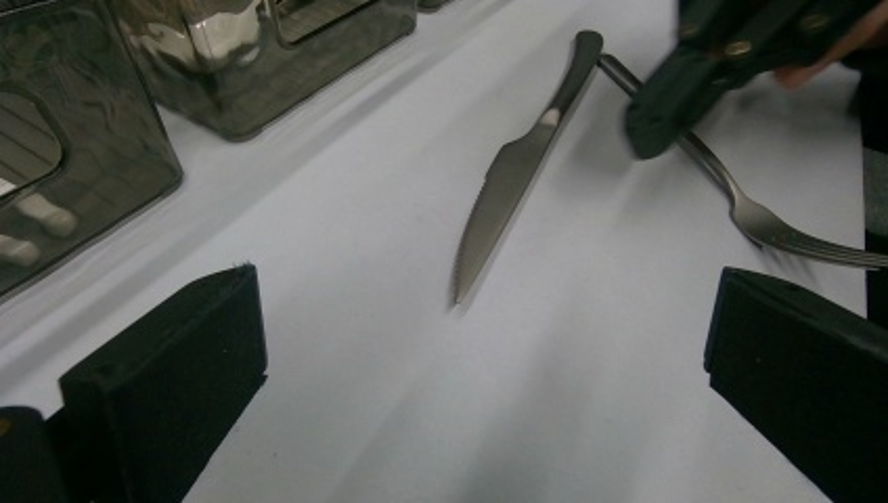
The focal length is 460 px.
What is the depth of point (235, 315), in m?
0.079
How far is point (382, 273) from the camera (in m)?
0.171
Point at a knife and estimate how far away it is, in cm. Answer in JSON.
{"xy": [514, 170], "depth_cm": 21.2}
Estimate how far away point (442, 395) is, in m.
0.145
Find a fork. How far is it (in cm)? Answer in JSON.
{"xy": [759, 225], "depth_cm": 19.9}
